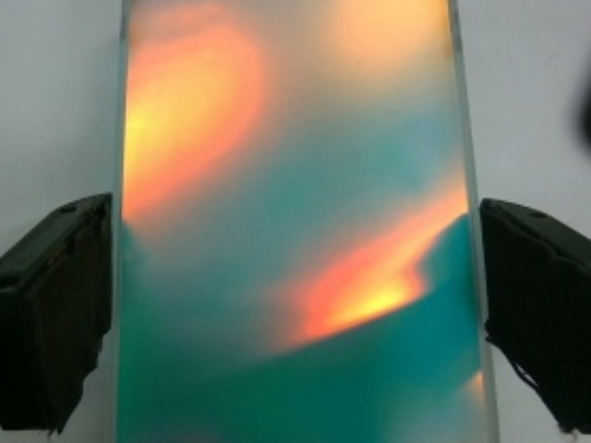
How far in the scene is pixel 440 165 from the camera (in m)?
0.09

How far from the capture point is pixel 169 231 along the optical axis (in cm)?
8.0

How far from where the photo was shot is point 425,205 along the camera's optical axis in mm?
85

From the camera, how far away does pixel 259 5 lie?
8.6 centimetres

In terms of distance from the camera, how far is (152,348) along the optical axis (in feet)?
0.26

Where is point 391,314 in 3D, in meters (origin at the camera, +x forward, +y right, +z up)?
(0.083, 0.016, -0.016)

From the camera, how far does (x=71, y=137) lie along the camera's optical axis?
12.4 cm

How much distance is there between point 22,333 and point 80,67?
0.314ft

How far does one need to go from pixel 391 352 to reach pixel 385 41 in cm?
5.7

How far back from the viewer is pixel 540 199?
0.14m

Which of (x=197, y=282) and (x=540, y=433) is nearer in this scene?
(x=197, y=282)

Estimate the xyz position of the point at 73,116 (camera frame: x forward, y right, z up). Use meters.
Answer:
(0.125, -0.063, 0.030)

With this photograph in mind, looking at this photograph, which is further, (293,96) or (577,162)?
(577,162)

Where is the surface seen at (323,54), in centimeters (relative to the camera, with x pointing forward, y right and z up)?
(8.6, 0.5, 3.1)

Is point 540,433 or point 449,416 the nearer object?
point 449,416

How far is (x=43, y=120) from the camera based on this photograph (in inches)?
4.88

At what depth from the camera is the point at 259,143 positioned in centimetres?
8.3

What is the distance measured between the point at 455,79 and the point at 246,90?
39 mm

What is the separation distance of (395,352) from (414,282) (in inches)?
0.50

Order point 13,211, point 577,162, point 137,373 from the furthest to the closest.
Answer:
1. point 577,162
2. point 13,211
3. point 137,373

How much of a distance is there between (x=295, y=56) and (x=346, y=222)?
0.03 m

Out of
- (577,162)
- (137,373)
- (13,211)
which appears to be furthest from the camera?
(577,162)
